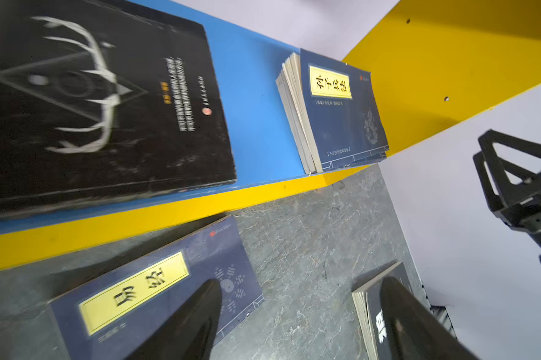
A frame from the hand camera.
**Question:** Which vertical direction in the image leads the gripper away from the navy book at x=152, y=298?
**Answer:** up

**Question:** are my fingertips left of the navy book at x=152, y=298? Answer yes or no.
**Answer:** no

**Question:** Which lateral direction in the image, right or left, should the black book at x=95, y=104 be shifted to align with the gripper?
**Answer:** right

